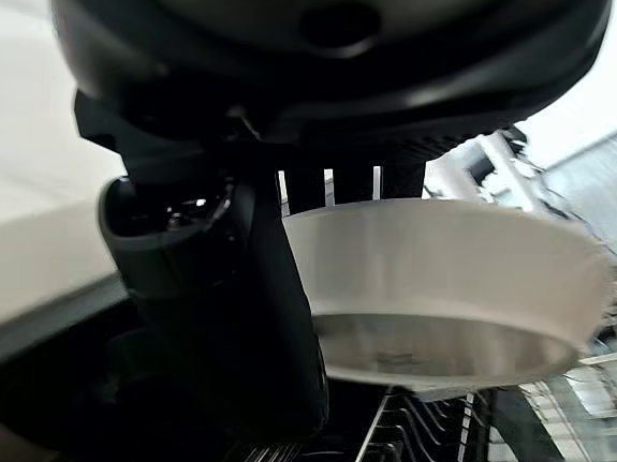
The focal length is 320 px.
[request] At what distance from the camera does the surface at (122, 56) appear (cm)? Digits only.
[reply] 4.6
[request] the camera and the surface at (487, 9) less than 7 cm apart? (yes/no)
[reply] yes
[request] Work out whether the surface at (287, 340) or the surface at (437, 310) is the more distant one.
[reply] surface at (437, 310)
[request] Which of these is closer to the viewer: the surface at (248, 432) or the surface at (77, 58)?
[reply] surface at (77, 58)
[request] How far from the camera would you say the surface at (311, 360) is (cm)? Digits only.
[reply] 8.0
